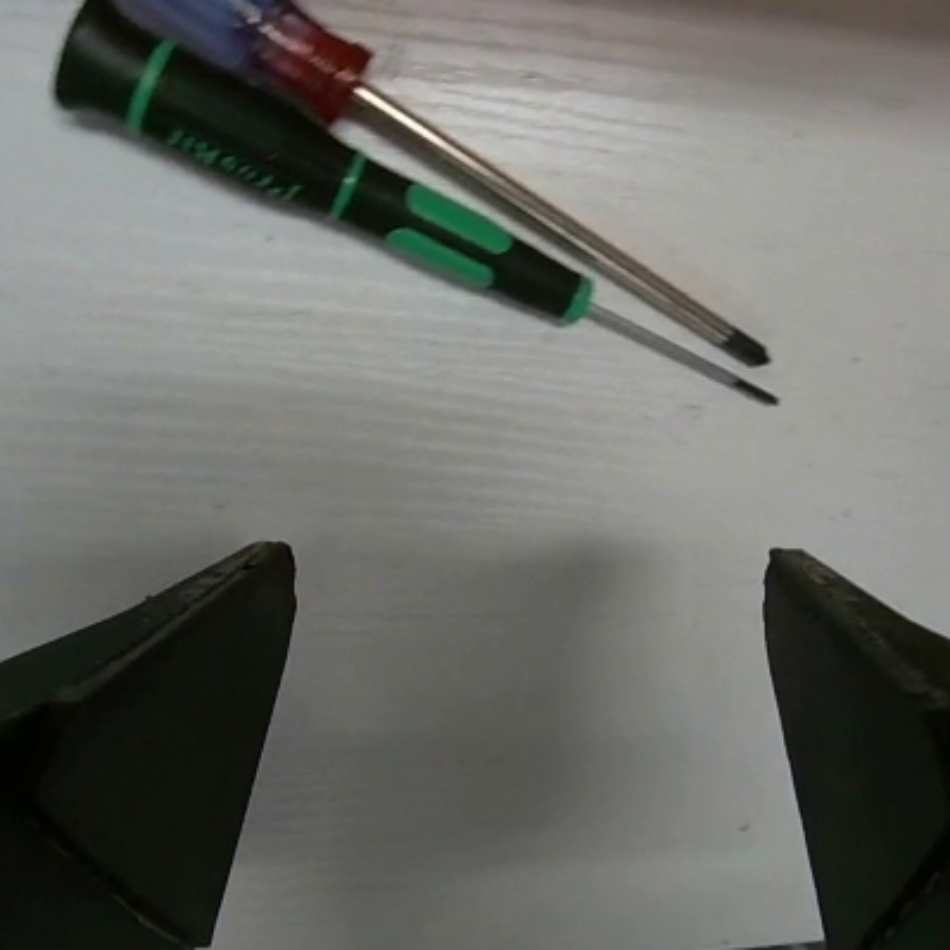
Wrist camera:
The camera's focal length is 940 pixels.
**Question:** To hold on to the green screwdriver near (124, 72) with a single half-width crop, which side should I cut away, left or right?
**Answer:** right

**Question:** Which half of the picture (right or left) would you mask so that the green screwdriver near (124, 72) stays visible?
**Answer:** right

